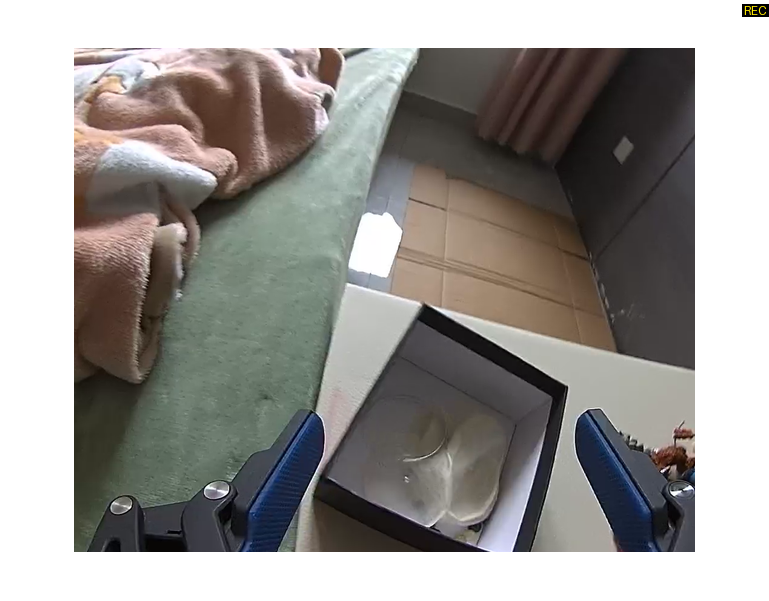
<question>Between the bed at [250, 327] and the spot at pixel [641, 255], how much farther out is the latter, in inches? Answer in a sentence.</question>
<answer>With the bed at [250, 327] set to zero depth, the spot at pixel [641, 255] sits at 26 inches.</answer>
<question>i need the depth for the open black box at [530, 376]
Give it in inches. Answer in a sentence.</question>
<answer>From the lens, the open black box at [530, 376] is about 8 inches away.</answer>
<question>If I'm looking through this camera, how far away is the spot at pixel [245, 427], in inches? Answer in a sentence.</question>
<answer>The spot at pixel [245, 427] is at a depth of 8 inches.</answer>
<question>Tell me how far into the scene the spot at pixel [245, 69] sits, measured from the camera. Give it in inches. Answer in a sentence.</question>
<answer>The spot at pixel [245, 69] lies at roughly 12 inches from the camera.</answer>
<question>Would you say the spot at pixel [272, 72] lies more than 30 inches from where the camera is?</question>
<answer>no</answer>
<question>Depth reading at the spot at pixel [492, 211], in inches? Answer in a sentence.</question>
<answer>In this image, the depth of the spot at pixel [492, 211] is roughly 47 inches.</answer>
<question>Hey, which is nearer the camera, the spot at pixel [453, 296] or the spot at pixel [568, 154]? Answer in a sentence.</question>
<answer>Of the spot at pixel [453, 296] and the spot at pixel [568, 154], nearest the camera position is the spot at pixel [453, 296].</answer>
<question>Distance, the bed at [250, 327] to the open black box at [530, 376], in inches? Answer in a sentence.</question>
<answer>Going straight from the bed at [250, 327] to the open black box at [530, 376] covers 7 inches.</answer>
